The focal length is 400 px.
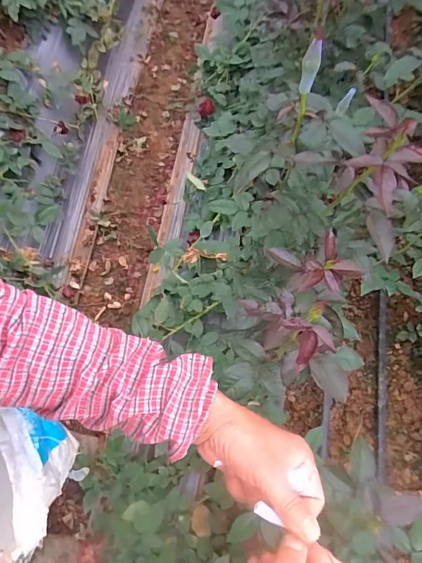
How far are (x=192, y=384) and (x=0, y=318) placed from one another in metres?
0.170

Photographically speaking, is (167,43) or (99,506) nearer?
(99,506)

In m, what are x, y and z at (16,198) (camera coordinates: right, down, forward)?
(-0.554, -0.237, 1.146)

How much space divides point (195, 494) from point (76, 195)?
1.007 meters

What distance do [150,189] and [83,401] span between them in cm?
119.2

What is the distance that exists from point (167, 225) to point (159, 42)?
2.628ft

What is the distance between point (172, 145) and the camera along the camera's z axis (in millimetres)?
1516

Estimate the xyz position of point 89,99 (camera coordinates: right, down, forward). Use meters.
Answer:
(-0.414, -0.617, 1.367)

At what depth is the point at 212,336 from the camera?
3.057 feet

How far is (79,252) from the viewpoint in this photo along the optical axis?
1383 millimetres

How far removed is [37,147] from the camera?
1.239 metres

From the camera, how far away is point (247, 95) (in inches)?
48.52

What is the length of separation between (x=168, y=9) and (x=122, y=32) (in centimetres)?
31.7

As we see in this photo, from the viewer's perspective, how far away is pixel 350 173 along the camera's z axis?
431mm

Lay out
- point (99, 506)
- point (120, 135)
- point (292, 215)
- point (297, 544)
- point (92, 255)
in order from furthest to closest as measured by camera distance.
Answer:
1. point (120, 135)
2. point (92, 255)
3. point (99, 506)
4. point (292, 215)
5. point (297, 544)

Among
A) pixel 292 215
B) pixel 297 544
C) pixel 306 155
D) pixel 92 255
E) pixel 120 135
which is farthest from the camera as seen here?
pixel 120 135

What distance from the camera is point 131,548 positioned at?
2.748 ft

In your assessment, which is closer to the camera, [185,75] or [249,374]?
[249,374]

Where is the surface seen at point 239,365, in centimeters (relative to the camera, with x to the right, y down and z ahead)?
(3.3, 9.8, 46.7)

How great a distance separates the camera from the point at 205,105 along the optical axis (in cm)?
124.1

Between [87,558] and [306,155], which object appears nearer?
[306,155]

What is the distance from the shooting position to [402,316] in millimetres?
963

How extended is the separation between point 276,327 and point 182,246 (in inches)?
30.10
